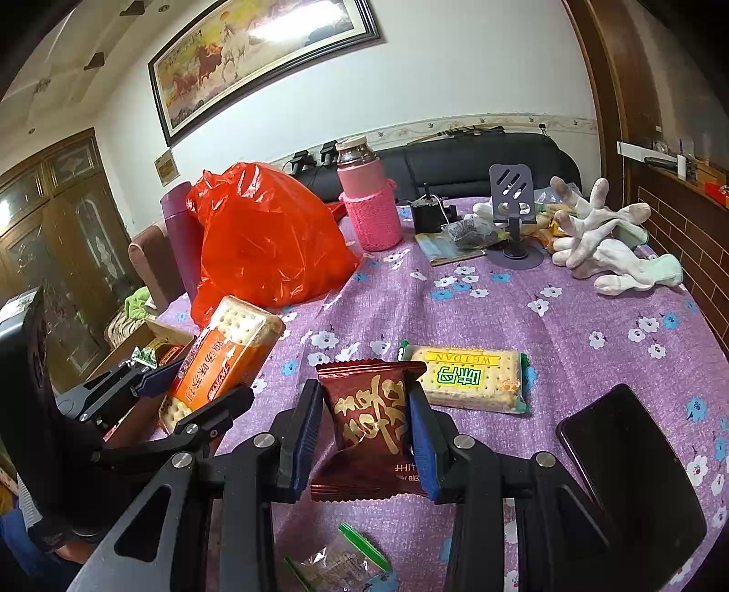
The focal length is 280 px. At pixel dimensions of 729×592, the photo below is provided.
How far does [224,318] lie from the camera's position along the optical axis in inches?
6.98

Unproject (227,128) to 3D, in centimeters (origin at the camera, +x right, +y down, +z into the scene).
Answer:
(-97.0, -136.2, 154.6)

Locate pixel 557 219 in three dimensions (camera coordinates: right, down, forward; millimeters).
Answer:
(213, -102, 234)

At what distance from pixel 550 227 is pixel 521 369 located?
0.261 meters

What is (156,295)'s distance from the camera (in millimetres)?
1224

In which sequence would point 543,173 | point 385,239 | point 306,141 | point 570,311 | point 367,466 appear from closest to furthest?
1. point 367,466
2. point 570,311
3. point 385,239
4. point 543,173
5. point 306,141

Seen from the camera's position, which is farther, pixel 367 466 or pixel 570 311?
pixel 570 311

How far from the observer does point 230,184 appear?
292 mm

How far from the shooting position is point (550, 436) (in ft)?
0.467

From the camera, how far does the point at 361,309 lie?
0.318 meters

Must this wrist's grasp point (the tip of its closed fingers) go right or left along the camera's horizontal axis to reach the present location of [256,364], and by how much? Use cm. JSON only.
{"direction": "left", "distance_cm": 6.4}

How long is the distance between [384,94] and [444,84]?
349 millimetres

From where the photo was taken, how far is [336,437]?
10.6 cm

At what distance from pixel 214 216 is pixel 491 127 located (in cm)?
155.4

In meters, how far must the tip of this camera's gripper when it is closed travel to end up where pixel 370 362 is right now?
0.018

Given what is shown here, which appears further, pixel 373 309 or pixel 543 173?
pixel 543 173

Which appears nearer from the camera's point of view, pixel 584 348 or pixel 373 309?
pixel 584 348

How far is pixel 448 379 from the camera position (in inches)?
7.56

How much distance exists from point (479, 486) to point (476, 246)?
0.365 m

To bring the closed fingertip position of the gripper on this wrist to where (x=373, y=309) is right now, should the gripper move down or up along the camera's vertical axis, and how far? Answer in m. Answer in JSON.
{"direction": "up", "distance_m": 0.041}

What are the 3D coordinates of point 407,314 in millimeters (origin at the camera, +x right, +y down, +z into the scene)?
(47, 1, 276)

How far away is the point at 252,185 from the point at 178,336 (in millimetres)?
239

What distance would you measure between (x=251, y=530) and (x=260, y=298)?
0.343m

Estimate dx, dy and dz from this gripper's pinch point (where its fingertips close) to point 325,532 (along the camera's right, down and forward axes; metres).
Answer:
(-0.023, 0.101, 0.007)

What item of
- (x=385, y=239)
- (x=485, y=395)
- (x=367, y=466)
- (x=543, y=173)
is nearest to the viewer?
(x=367, y=466)

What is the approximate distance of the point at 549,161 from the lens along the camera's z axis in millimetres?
998

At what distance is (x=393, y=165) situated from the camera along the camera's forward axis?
1.306 meters
